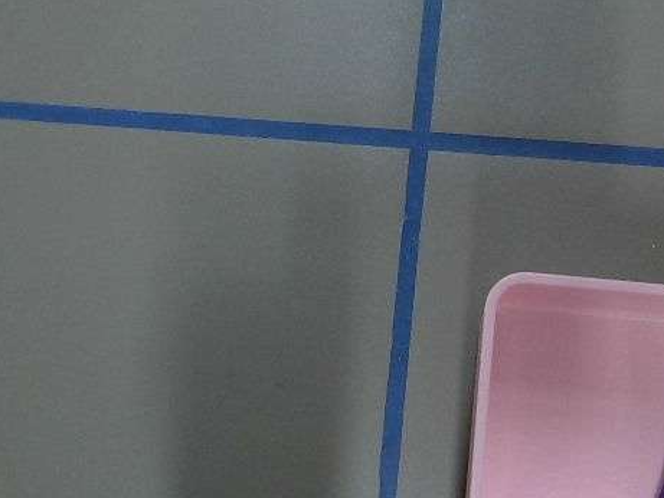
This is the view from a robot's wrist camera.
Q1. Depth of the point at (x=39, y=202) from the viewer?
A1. I'd say 38 cm.

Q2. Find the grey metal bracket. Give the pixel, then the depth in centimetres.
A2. I don't see any grey metal bracket in this image.

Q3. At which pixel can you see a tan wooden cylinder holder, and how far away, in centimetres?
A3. I can't find the tan wooden cylinder holder in this picture.

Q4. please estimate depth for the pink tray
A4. 34 cm, roughly.

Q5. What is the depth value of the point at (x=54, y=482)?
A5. Looks like 37 cm.

